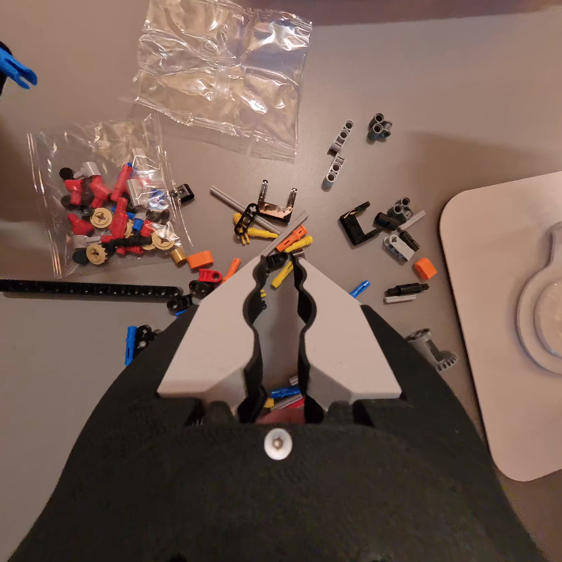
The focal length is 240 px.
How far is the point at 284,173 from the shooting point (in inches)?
6.61

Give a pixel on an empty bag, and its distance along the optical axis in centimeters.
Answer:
(222, 76), 16.1 centimeters

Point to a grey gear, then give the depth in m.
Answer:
(431,349), 0.166 m

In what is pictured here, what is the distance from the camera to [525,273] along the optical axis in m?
0.18

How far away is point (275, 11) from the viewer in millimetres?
167

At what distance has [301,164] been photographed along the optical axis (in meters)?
0.17

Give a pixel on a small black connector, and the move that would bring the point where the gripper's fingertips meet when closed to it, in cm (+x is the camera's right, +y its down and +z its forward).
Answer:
[276, 260], offset (-0.4, 0.1, 0.8)

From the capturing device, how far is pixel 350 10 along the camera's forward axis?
176mm

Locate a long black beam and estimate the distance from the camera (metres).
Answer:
(88, 287), 0.144 metres

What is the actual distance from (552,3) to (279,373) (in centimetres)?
37.5

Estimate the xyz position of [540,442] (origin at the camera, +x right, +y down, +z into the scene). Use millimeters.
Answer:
(201, 125, 183)

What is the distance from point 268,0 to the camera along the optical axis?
0.17 m

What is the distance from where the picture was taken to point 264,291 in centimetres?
16.4

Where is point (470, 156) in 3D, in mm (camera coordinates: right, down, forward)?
(149, -98, 186)

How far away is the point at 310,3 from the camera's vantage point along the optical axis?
0.565ft

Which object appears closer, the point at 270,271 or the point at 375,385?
the point at 375,385

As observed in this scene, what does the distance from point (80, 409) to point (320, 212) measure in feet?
0.67

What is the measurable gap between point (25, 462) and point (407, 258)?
27.9 cm

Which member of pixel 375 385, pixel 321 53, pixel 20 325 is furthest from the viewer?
pixel 321 53

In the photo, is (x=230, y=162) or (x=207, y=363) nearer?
(x=207, y=363)

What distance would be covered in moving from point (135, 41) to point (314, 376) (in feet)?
0.76
